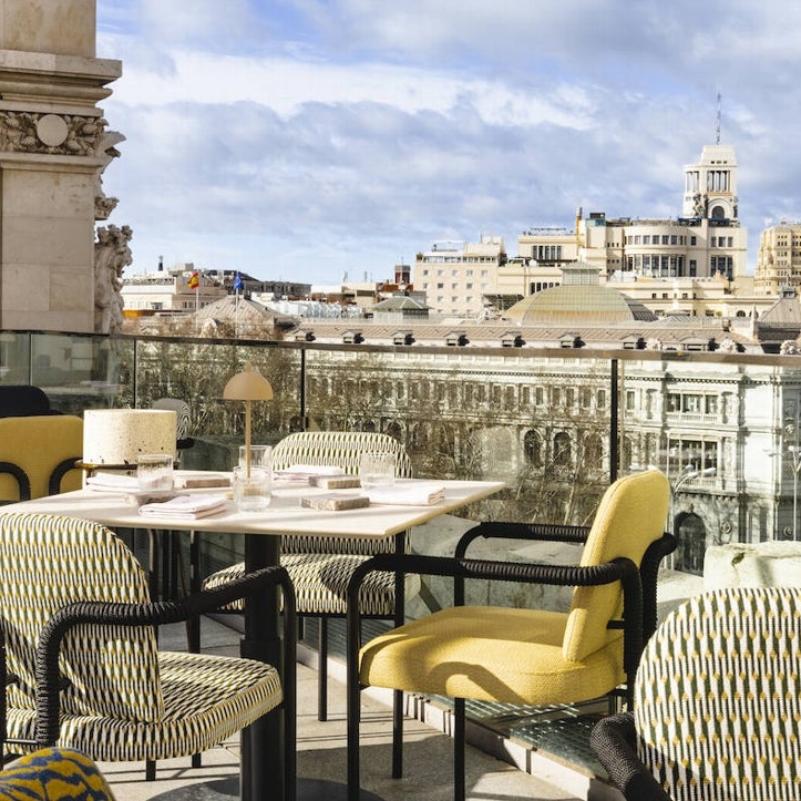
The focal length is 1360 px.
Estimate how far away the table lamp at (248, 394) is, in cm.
381.6
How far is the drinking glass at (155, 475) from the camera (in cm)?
409.0
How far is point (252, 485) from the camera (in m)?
3.789
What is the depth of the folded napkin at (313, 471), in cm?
455.5
